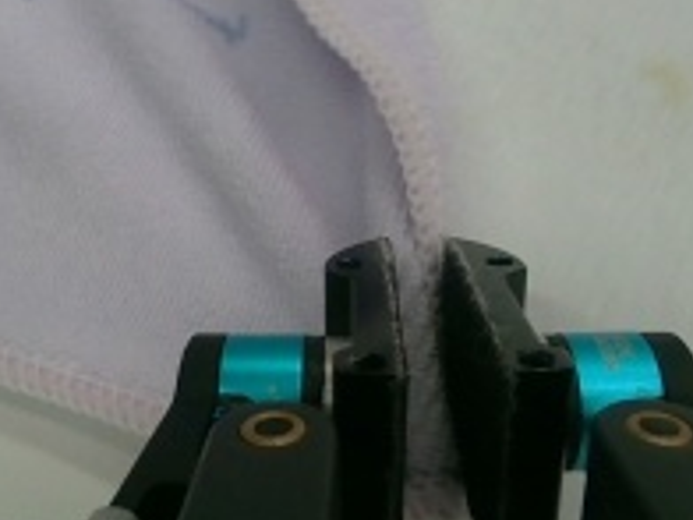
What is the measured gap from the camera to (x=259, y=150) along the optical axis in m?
0.120

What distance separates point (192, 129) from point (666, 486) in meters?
0.090

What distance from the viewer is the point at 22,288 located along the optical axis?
0.115 meters

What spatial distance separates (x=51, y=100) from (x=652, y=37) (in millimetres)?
108

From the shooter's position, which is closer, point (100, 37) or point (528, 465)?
point (528, 465)

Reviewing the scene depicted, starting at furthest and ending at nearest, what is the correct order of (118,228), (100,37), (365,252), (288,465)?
(100,37) > (118,228) > (365,252) > (288,465)

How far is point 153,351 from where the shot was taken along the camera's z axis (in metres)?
0.105

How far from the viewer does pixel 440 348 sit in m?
0.097

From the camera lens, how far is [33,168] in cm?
12.8

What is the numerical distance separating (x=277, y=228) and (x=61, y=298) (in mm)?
34

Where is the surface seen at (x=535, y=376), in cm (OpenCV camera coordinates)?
(1.8, 1.1, 7.2)

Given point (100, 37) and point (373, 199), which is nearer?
point (373, 199)

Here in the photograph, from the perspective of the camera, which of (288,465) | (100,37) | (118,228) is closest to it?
(288,465)

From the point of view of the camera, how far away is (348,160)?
0.119 m

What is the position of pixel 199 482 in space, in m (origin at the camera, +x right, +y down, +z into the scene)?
(-0.012, 0.018, 0.062)

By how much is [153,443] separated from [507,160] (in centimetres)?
8.1

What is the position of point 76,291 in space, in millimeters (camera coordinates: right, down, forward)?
(-40, 5, 113)

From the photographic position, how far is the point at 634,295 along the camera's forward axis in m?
0.117

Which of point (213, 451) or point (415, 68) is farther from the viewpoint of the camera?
point (415, 68)

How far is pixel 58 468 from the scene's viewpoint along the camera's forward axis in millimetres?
104

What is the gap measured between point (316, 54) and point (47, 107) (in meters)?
0.048

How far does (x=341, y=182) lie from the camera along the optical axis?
116 millimetres

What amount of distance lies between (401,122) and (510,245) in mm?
26
